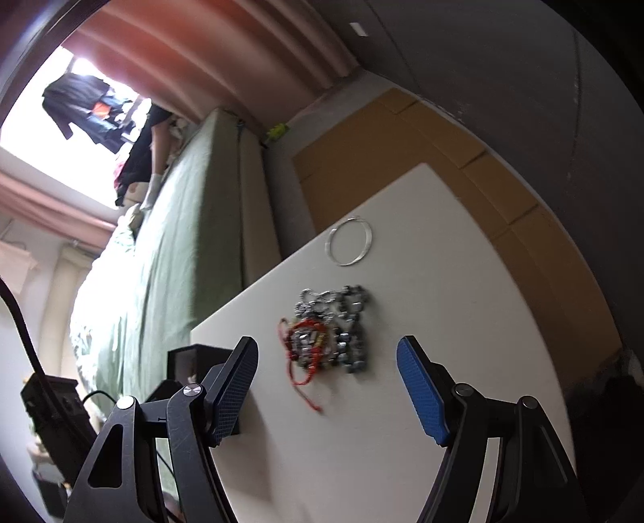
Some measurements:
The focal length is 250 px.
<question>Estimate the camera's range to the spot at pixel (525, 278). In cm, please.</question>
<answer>44.7 centimeters</answer>
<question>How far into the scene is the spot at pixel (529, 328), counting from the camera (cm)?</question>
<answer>12.4 centimeters</answer>
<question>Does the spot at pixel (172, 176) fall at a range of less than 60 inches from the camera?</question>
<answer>yes</answer>
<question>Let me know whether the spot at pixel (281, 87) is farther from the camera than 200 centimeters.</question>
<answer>no</answer>
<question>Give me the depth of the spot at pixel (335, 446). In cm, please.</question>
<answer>18.1 centimeters</answer>
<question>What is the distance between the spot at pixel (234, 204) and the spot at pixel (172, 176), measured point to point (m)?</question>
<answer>0.653 meters</answer>
